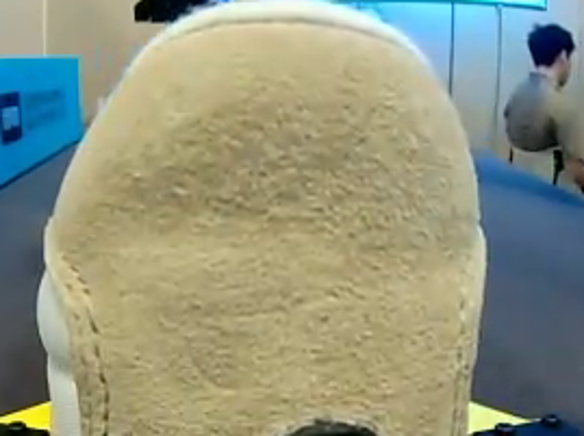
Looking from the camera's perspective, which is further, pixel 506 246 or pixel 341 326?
pixel 506 246

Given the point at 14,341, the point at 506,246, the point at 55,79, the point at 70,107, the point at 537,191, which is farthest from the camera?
the point at 70,107

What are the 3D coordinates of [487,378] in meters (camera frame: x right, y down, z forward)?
(0.083, 0.067, 0.173)

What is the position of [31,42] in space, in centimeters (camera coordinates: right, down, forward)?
(-156.1, -107.6, 231.0)

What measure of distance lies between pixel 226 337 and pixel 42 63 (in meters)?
0.600

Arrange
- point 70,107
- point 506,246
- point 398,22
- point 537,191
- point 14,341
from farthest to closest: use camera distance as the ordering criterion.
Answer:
1. point 398,22
2. point 70,107
3. point 537,191
4. point 506,246
5. point 14,341

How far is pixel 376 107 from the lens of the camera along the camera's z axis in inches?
2.17

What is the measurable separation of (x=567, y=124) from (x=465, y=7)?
76.9 centimetres

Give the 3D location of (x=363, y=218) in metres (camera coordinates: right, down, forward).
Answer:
(0.009, 0.000, 0.057)

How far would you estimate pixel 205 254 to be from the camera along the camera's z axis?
0.054 metres

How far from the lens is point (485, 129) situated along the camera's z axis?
7.121ft

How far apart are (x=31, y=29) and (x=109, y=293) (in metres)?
2.939

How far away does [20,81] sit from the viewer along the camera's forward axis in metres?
0.452

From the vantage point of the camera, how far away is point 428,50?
212.7 cm

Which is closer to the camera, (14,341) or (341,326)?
(341,326)

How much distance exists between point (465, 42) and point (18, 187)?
218.8 centimetres

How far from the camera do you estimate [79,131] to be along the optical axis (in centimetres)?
68.2

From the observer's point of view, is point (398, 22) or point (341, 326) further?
point (398, 22)

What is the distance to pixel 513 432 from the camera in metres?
0.073

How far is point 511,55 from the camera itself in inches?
79.64

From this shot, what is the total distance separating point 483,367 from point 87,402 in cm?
17.2

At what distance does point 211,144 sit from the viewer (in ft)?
0.173

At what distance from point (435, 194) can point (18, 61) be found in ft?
1.767
